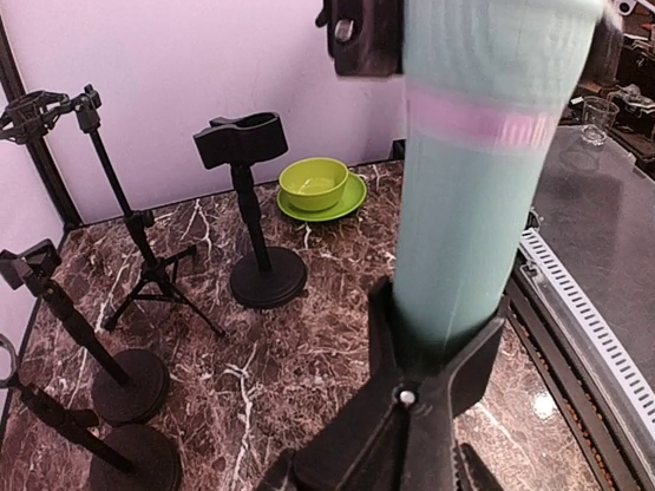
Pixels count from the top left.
lateral/vertical alignment correction for the microphone @ (478,190)
Give it in cm. Leave out the unit. Count right and up as positive.
[2.2, 6.4]
How far past the fingertips, in the pointing direction, is the microphone @ (478,190)? Give it in cm. Leave out the unit.
2.2
